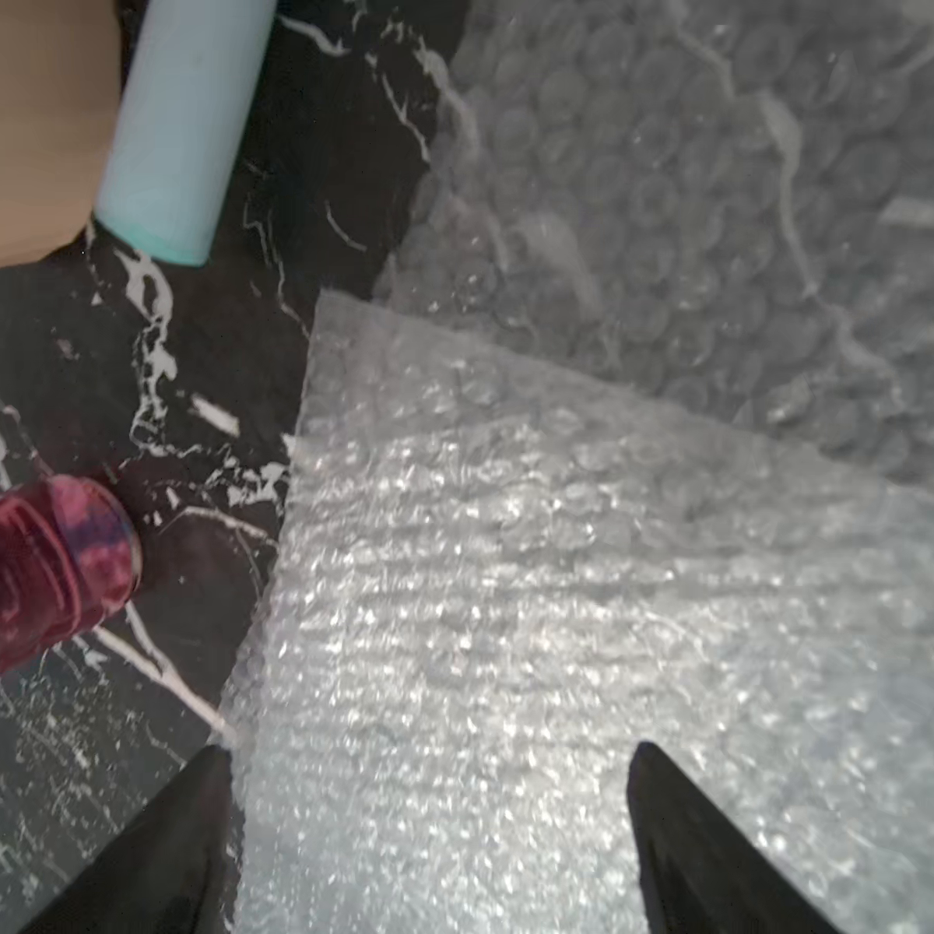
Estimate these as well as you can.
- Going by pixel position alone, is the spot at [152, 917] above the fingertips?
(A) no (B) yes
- A
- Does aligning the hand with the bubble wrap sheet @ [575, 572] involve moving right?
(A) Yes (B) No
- A
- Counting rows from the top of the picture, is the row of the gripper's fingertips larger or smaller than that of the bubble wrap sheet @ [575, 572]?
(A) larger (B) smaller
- A
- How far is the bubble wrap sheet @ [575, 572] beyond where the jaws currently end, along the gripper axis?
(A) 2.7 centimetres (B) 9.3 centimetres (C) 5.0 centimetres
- C
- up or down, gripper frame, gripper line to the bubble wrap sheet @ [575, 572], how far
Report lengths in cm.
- up by 0.5 centimetres
